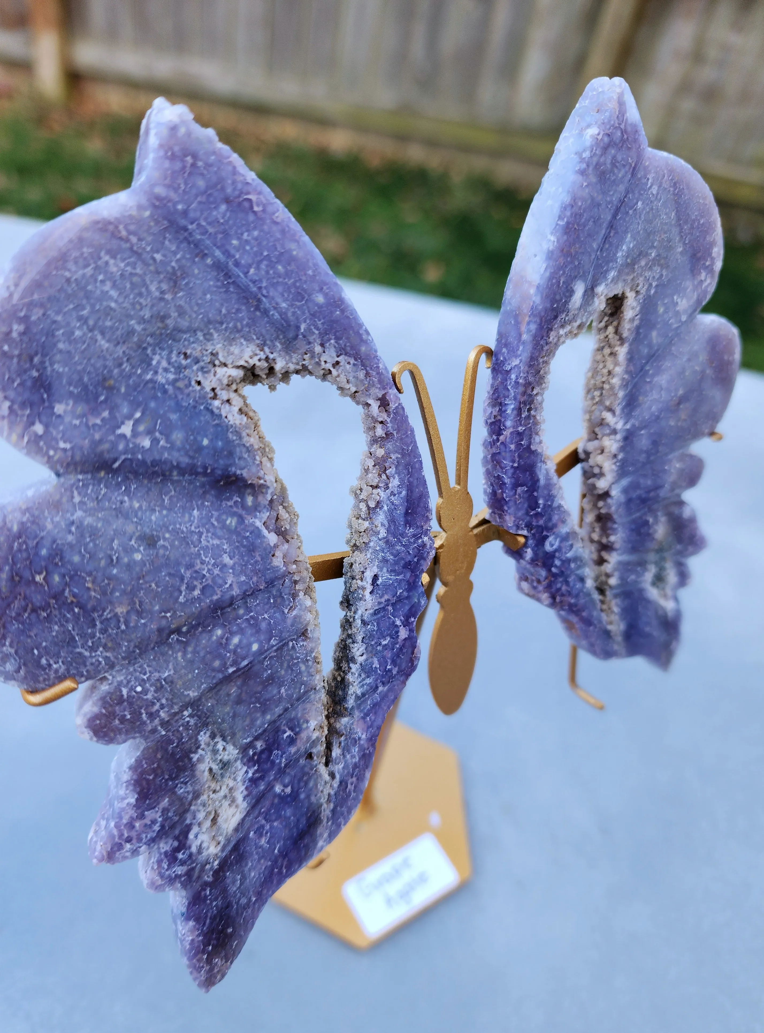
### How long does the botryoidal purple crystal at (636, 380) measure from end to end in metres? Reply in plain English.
In the real world, the longest dimension of the botryoidal purple crystal at (636, 380) is about 0.116 m.

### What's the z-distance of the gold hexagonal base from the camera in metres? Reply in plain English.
Measured from the camera, the gold hexagonal base is 0.277 m away.

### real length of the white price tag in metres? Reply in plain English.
Tip to tip, the white price tag measures about 0.027 m.

